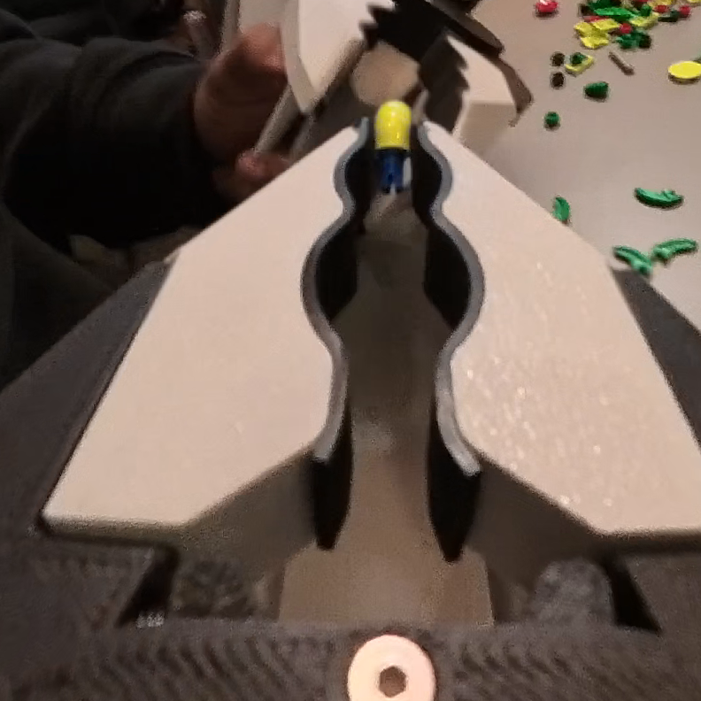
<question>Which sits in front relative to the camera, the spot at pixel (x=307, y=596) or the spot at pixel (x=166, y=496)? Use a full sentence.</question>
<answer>Between the spot at pixel (x=307, y=596) and the spot at pixel (x=166, y=496), the one that comes first in depth is the spot at pixel (x=166, y=496).</answer>
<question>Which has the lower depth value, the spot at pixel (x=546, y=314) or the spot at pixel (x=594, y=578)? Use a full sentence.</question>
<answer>When the spot at pixel (x=546, y=314) and the spot at pixel (x=594, y=578) are compared by distance to the camera, the closer is the spot at pixel (x=594, y=578).</answer>
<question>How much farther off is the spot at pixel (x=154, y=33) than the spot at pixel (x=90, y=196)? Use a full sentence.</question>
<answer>In this image, the spot at pixel (x=154, y=33) is behind the spot at pixel (x=90, y=196) by roughly 70.8 centimeters.</answer>
